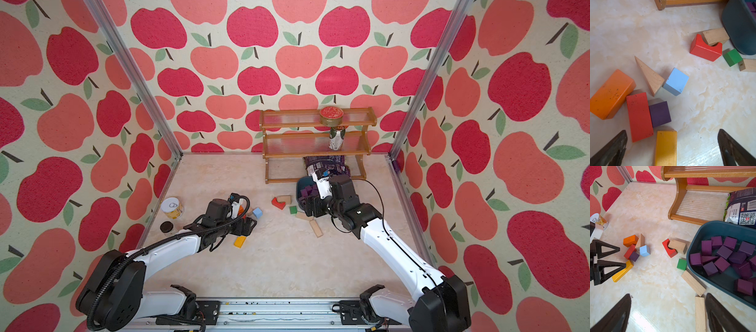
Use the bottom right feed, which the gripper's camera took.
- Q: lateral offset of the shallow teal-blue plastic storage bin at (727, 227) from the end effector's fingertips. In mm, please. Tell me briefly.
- About 172mm right.
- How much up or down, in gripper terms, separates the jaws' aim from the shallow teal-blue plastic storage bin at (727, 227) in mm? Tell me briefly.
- That's 12mm up, gripper frame.
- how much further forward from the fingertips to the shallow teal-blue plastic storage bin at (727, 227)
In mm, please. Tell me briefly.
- About 200mm, forward only.
